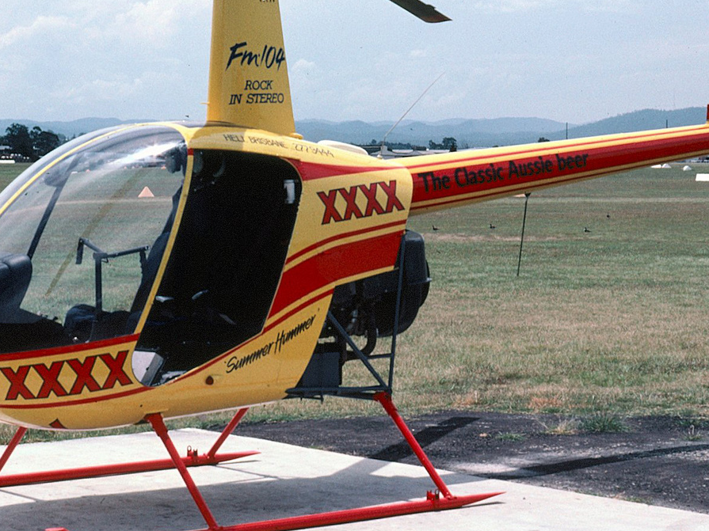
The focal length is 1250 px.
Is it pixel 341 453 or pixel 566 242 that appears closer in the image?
pixel 341 453

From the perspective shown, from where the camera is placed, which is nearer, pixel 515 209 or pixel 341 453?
pixel 341 453

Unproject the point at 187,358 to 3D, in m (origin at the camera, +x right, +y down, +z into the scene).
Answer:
(-1.05, 0.59, 7.89)

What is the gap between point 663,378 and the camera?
1359 centimetres

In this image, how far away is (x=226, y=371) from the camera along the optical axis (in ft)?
26.1

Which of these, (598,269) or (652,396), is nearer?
(652,396)

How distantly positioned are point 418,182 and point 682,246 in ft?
85.3

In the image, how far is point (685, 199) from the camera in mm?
65228

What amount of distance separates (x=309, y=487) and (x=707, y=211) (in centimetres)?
4569

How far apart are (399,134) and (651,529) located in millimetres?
3756

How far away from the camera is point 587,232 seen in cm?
3926

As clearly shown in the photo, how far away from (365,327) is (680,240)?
28691 mm

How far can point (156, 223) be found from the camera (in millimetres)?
7728

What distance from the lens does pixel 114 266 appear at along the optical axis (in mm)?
7567

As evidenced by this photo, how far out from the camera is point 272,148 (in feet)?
26.6

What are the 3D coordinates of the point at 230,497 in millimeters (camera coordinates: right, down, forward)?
(-851, 1600, 8656)

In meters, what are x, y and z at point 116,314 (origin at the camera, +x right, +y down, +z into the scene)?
(-1.43, 0.29, 7.54)

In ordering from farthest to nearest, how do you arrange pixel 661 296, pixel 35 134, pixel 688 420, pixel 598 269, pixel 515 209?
pixel 515 209 → pixel 35 134 → pixel 598 269 → pixel 661 296 → pixel 688 420

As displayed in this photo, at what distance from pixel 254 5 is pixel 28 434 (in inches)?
188

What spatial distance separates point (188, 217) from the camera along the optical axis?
7904 mm

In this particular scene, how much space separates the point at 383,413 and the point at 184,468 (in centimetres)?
454

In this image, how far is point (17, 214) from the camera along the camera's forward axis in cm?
752

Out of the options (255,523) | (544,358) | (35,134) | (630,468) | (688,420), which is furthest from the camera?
(35,134)
